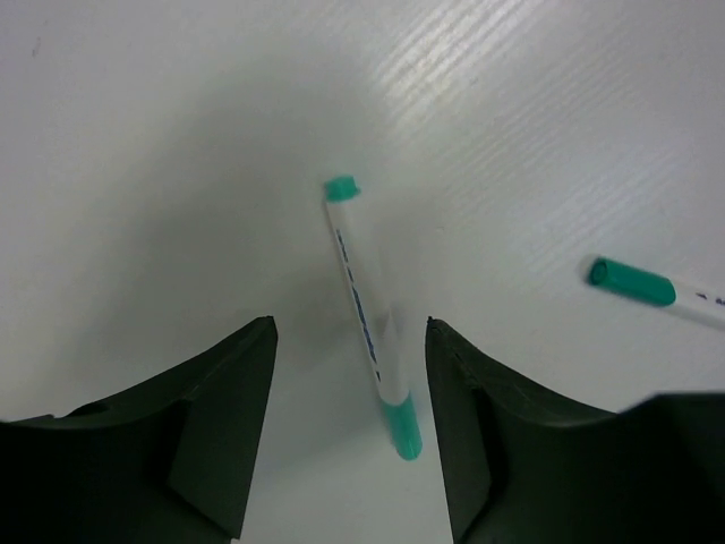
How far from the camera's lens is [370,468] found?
20.1 centimetres

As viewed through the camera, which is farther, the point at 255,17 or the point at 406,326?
the point at 406,326

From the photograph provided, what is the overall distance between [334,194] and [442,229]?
0.042 meters

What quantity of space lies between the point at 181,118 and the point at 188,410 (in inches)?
4.26

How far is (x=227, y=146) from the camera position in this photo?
15.2cm

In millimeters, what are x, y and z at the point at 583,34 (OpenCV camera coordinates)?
(72, -79, 146)

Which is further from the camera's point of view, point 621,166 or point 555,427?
point 621,166

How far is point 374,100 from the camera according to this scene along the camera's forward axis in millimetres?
150

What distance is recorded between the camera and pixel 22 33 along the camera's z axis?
13.8 centimetres

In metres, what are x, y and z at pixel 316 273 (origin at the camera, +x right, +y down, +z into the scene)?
(-0.019, 0.000, 0.169)

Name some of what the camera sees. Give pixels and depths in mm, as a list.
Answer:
- teal-capped pen [365,312]: 172 mm

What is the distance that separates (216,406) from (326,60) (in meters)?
0.112

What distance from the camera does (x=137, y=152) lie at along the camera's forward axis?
5.96 inches

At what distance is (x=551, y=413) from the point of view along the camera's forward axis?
69mm

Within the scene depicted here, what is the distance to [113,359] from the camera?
0.177 metres

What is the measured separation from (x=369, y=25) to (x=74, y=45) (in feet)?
0.310

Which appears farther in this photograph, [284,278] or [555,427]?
[284,278]

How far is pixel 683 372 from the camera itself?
192 millimetres
